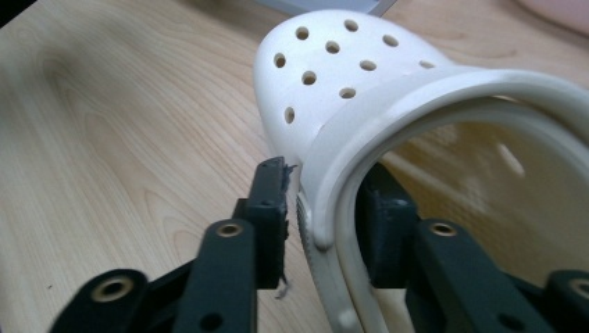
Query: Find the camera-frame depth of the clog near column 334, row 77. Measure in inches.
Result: The depth is 4.4 inches.
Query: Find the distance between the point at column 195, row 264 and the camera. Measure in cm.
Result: 6.0 centimeters, roughly.
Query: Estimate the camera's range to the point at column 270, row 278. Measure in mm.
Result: 77 millimeters from the camera.
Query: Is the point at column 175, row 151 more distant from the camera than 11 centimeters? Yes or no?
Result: Yes
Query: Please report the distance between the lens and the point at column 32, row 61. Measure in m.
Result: Roughly 0.364 meters.
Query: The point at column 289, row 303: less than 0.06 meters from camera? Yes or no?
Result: No
